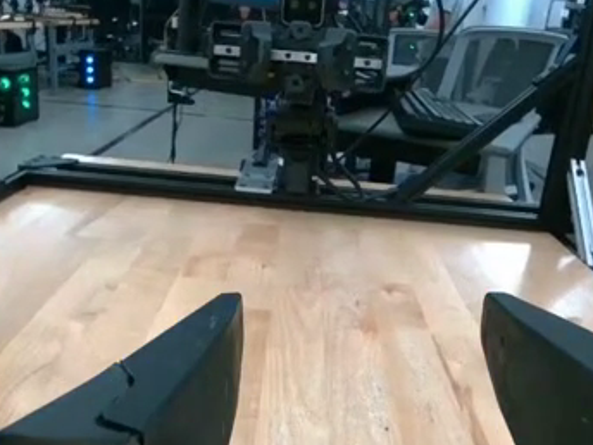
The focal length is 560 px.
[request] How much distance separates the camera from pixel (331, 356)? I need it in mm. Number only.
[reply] 437
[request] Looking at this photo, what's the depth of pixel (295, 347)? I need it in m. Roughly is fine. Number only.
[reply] 0.44
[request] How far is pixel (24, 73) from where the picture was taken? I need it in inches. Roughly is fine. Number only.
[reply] 180
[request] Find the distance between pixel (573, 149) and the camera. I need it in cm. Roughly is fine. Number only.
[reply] 73
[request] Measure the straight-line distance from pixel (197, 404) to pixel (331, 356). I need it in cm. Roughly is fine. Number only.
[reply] 37
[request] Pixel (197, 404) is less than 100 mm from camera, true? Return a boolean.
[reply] true
